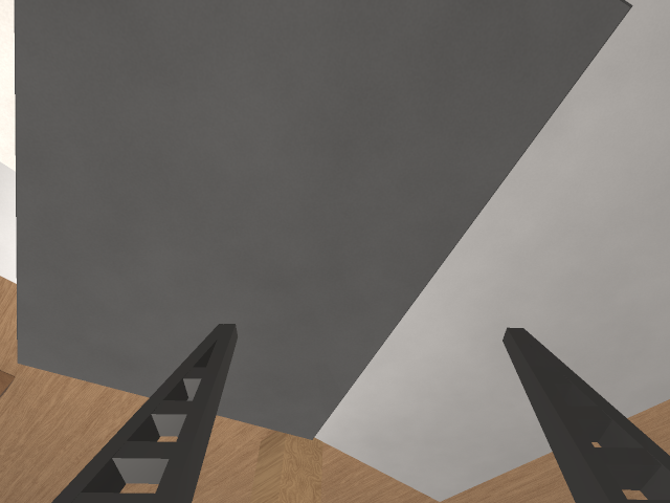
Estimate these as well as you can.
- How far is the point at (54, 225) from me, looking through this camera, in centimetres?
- I'd estimate 13.8 cm.
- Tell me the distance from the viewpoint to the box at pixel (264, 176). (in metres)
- It's about 0.127 m away.
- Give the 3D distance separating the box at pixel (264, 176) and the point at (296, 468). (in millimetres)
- That's roughly 1347 mm.
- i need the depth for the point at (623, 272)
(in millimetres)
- Close to 197 mm.
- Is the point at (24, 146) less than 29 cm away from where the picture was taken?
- Yes
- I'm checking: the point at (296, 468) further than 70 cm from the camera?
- Yes
